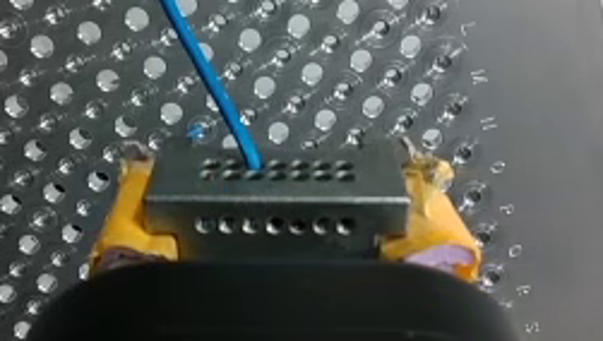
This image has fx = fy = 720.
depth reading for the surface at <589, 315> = 32.8 cm
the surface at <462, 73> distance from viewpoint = 28.6 cm
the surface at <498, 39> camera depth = 28.1 cm
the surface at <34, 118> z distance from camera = 29.3 cm
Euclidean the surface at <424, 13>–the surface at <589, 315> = 15.7 cm
